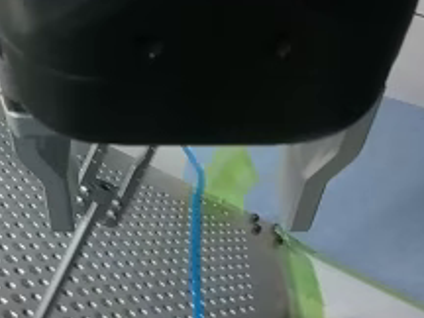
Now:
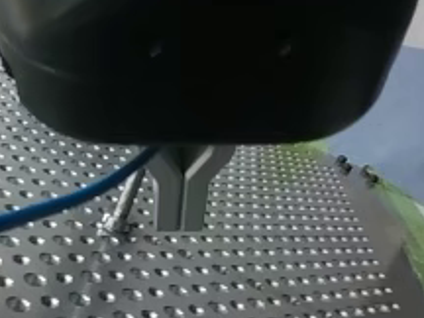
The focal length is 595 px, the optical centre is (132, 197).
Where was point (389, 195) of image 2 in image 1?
[290, 256]
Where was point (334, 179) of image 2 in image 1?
[242, 246]
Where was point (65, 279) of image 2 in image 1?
out of view
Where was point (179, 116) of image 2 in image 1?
on the gripper
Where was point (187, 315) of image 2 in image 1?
out of view
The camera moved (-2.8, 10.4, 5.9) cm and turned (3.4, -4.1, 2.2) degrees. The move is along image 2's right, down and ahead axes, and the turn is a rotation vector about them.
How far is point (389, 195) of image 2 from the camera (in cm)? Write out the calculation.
In image 1: (290, 256)
Lens distortion: small
With the camera's turn undone = (290, 256) rotated by (-3.4, 4.1, -2.2) degrees = (341, 286)
Shift in y = 286 − 195 = 91 px
Pixels from centre = 286 − 197 = 89 px
Depth = (focal length × move down − pixels from centre × move ahead) ÷ shift = (595 × 10.4 − 89 × 5.9) ÷ 91 = (6188 − 525.1) ÷ 91 = 5662.9 ÷ 91 = 62.2 cm
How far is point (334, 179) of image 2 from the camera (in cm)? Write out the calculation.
In image 1: (242, 246)
Lens distortion: small
With the camera's turn undone = (242, 246) rotated by (-3.4, 4.1, -2.2) degrees = (290, 278)
Shift in y = 278 − 179 = 99 px
Pixels from centre = 278 − 197 = 81 px
Depth = (focal length × move down − pixels from centre × move ahead) ÷ shift = (595 × 10.4 − 81 × 5.9) ÷ 99 = (6188 − 477.9) ÷ 99 = 5710.1 ÷ 99 = 57.7 cm
